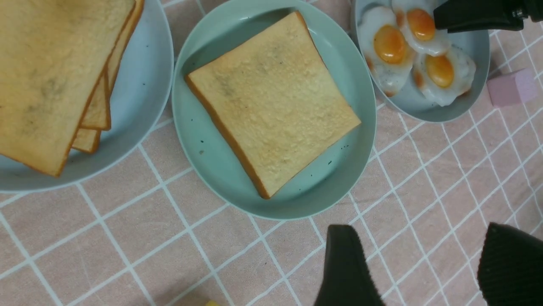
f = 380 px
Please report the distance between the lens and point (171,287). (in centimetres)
28.4 centimetres, roughly.
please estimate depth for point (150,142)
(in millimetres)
It's 284 millimetres away.
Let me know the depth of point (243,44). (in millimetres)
About 304 millimetres from the camera.
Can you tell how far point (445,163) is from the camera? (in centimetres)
About 42.3 centimetres from the camera.
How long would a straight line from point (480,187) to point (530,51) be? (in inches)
Best guess: 8.4 inches.
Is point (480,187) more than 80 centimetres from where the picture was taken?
no
